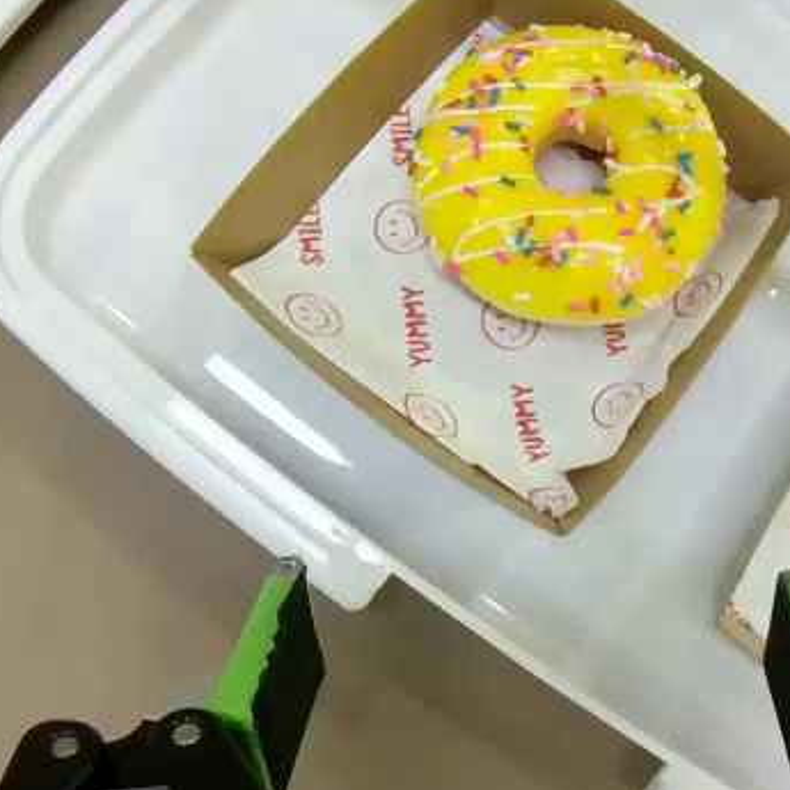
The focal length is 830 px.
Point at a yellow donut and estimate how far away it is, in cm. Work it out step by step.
Location: (550, 255)
Endpoints: (415, 175), (724, 175)
Span in pixels = 724 - 415 = 309 px
Real span ~ 8.9 cm
Depth = focal length * real span / span in pixels = 830 * 8.9 / 309 = 23.9 cm
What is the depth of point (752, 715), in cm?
23.7
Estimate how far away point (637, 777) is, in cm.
23.8
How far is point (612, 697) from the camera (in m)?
0.23
